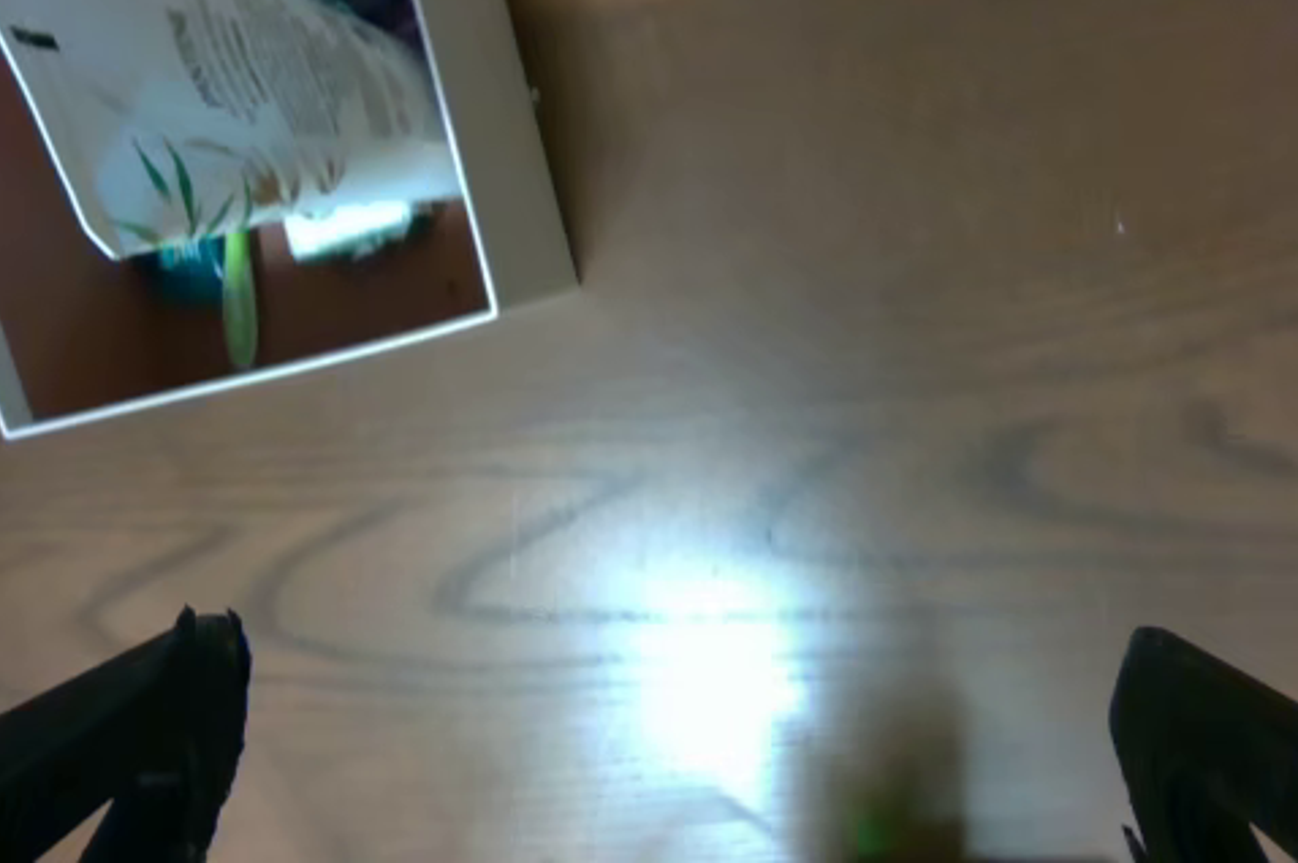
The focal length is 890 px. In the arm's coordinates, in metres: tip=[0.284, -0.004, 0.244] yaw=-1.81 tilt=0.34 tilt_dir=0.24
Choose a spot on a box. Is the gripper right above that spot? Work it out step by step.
Box: at (90, 351)
Where the gripper would land: (785, 375)
Gap right in the image ≈ -0.272 m
Gap up in the image ≈ 0.008 m
Image right, in the arm's axes = (cos(yaw), sin(yaw)) = (cos(-1.81), sin(-1.81)) = (-0.237, -0.972)
Image up, in the arm's axes = (-sin(yaw), cos(yaw)) = (0.972, -0.237)
Move = gap right × image right + gap up × image up = -0.272 × (-0.237, -0.972) + 0.008 × (0.972, -0.237) = (0.072, 0.262) m
Target = tip + move = (0.284, -0.004) + (0.072, 0.262) = (0.356, 0.258) m
Length of the move = √(0.072² + 0.262²) = 0.272 m
Lined up (within 0.02 m)? 0.272 ≥ 0.02, so no
